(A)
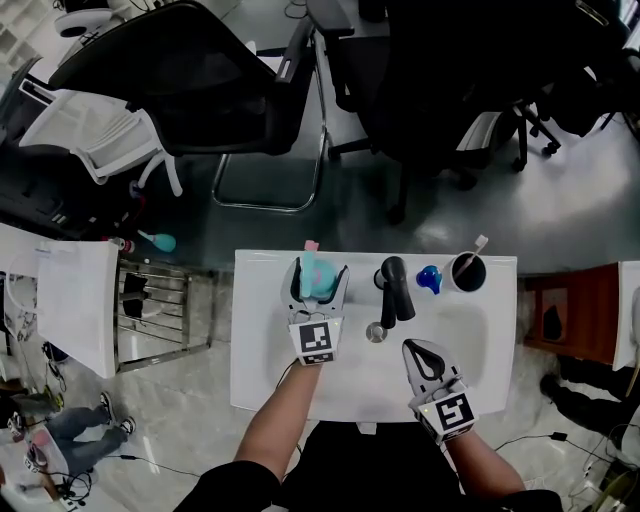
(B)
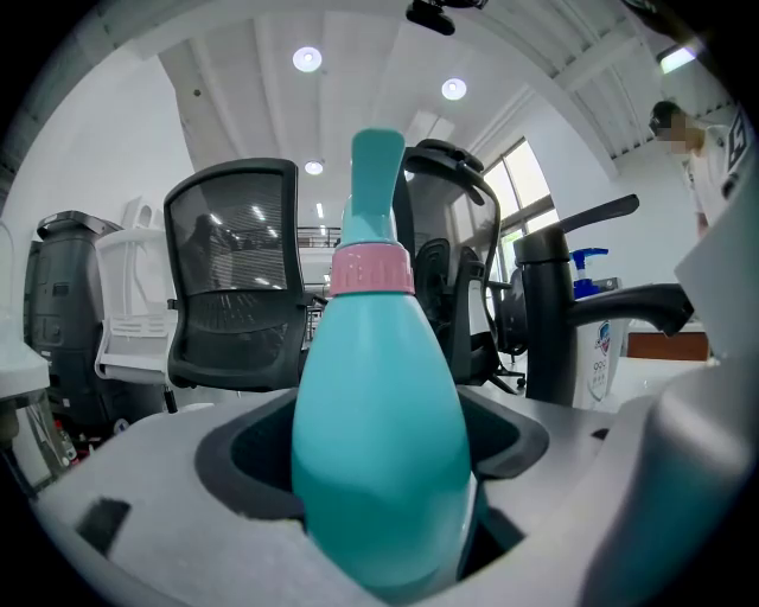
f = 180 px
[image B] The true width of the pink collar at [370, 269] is 2.4 centimeters.
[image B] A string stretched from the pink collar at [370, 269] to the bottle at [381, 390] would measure 5.4 centimeters.
